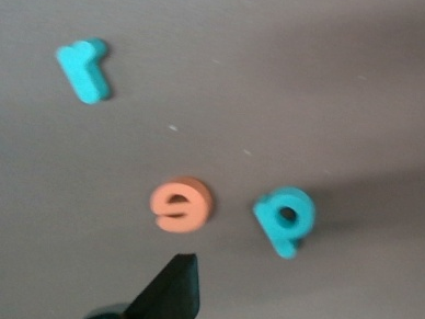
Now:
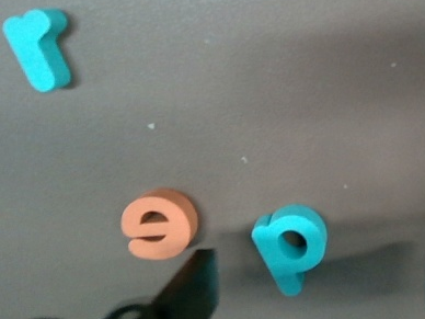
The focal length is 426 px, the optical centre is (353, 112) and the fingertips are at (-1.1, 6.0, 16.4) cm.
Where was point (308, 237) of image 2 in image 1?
[299, 211]
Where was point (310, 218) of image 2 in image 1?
[300, 197]
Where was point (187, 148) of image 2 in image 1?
[202, 143]
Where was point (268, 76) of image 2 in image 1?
[272, 73]
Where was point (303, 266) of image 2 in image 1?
[296, 234]
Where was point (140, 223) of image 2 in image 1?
[165, 203]
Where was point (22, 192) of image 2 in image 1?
[71, 182]
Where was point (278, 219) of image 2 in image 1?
[274, 198]
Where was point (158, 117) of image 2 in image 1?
[177, 119]
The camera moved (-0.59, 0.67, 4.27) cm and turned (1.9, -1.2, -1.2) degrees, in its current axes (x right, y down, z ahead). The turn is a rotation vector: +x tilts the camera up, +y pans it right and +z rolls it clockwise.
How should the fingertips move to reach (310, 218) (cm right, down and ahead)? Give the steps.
Same point in image 1: (300, 197)
Lens distortion: small
With the camera's turn undone = (300, 197) rotated by (-1.9, 1.2, 1.2) degrees = (307, 211)
Disparity in y = 211 - 218 = -7 px, too small to triangulate
Depth by eye ≈ 15.3 cm
Right of the camera = (x - centre x) · depth / focal length = (310 - 353) · 15.3 / 426 = -1.5 cm
Down from the camera = (y - centre y) · depth / focal length = (218 - 112) · 15.3 / 426 = 3.8 cm
Offset = (right, down, depth) - fingertips = (-1.5, 3.8, 15.3) - (-1.1, 6.0, 16.4) = (-0.4, -2.2, -1.1) cm
If I closed now, would that point be between the fingertips? no
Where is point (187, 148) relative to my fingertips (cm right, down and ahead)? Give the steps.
Same point in image 1: (202, 143)
Lens distortion: small
With the camera's turn undone = (202, 143) rotated by (-1.9, 1.2, 1.2) degrees = (211, 154)
Disparity in x = 211 - 187 = 24 px
Pixels from centre = 211 - 353 = -142 px
Depth = (focal length · move right - pixels from centre · move ahead) / disparity = (426 · (-0.59) - (-142) · 4.27) / 24 = (-251.34 - (-606.34)) / 24 = 355 / 24 = 14.8 cm
Right of the camera = (x - centre x) · depth / focal length = (187 - 353) · 14.8 / 426 = -5.8 cm
Down from the camera = (y - centre y) · depth / focal length = (148 - 112) · 14.8 / 426 = 1.3 cm
Offset = (right, down, depth) - fingertips = (-5.8, 1.3, 14.8) - (-1.1, 6.0, 16.4) = (-4.7, -4.7, -1.6) cm
If I closed now, would that point be between the fingertips? no
